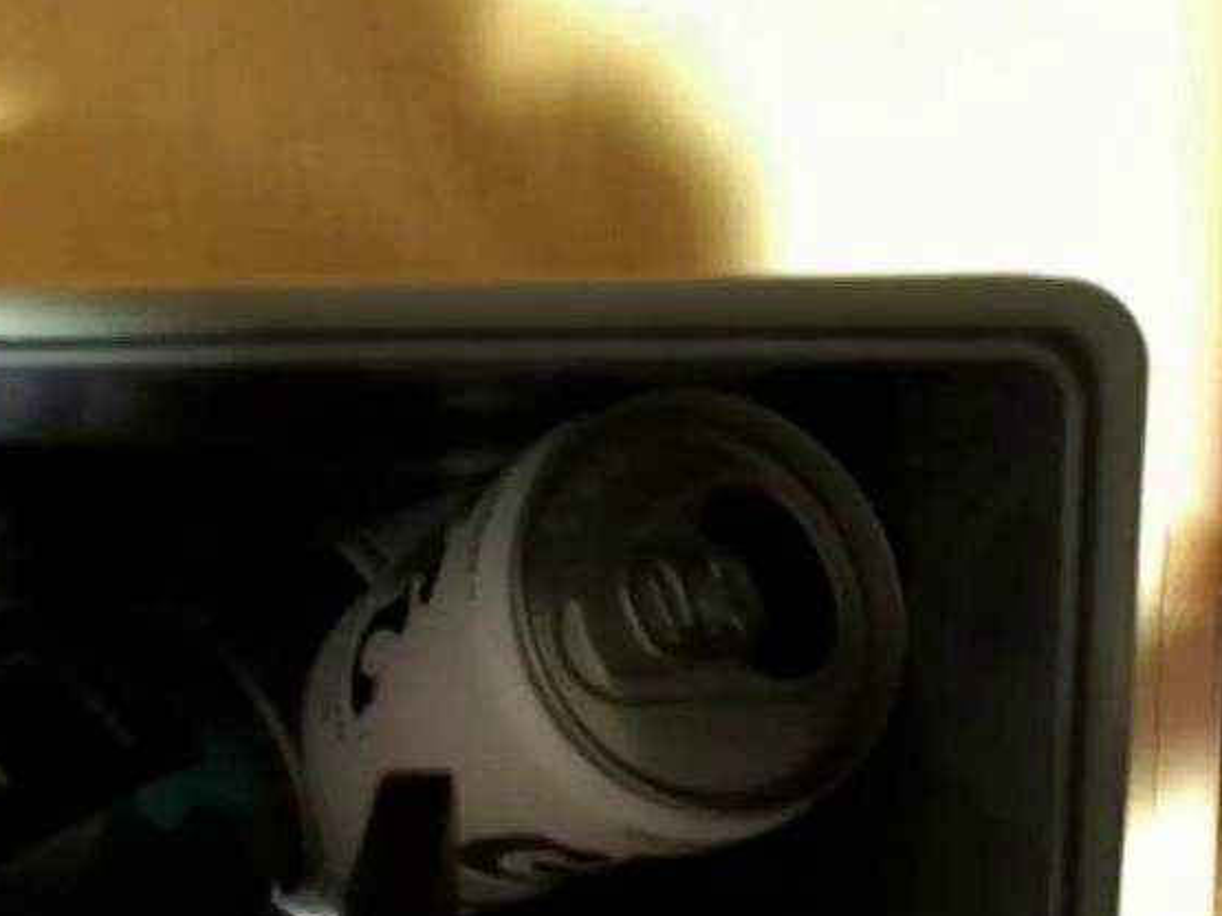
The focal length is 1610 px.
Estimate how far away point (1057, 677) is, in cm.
14.8
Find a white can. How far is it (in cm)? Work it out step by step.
Position in the image: (624, 655)
Endpoints: (534, 445), (641, 855)
Size in pixels = √((641 − 534)² + (855 − 445)²) = 424 px
Real size ≈ 5.1 cm
Depth = focal length × real size / size in pixels = 1610 × 5.1 / 424 = 19.4 cm
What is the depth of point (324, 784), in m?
0.246
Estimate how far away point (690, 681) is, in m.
0.193
